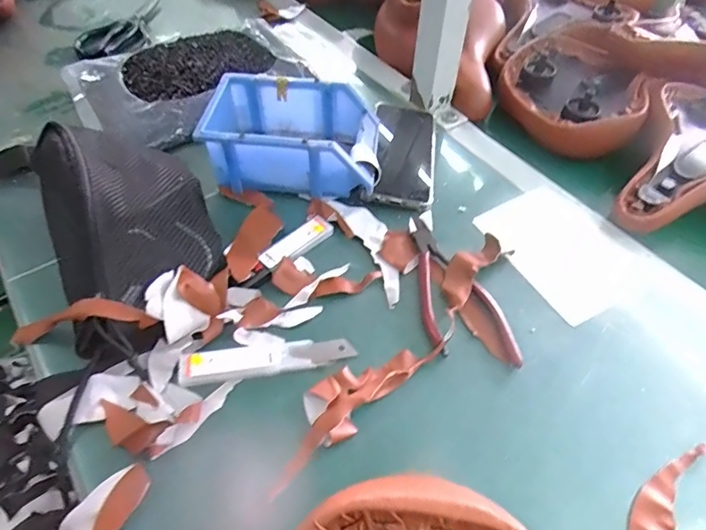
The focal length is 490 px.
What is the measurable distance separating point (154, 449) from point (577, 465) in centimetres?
31.4

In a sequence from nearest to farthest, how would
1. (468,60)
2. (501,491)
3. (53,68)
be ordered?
(501,491)
(468,60)
(53,68)

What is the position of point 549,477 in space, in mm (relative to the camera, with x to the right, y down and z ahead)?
(145, 157, 361)

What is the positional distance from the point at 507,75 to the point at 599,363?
1.329ft

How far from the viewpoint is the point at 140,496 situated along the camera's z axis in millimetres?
339

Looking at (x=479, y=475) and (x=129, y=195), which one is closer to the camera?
(x=479, y=475)

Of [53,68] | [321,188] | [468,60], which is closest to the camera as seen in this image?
[321,188]

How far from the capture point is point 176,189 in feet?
1.551

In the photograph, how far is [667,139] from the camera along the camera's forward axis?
53.0 centimetres

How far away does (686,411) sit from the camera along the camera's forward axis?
1.285ft

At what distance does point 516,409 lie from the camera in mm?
394

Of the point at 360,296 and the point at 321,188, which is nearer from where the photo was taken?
the point at 360,296

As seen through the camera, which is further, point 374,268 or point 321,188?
point 321,188

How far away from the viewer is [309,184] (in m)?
0.532

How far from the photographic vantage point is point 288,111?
1.915 ft

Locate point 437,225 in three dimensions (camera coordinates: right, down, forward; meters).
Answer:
(0.087, -0.041, 0.509)

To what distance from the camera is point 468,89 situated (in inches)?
25.13

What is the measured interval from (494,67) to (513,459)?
56.7 centimetres

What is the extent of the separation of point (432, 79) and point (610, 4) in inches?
14.83

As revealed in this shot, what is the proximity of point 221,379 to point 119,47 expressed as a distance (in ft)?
2.085

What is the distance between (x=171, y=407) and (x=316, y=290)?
6.19 inches

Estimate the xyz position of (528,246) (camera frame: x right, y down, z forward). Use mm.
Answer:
(176, -19, 491)

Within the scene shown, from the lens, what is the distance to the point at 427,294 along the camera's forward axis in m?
0.452
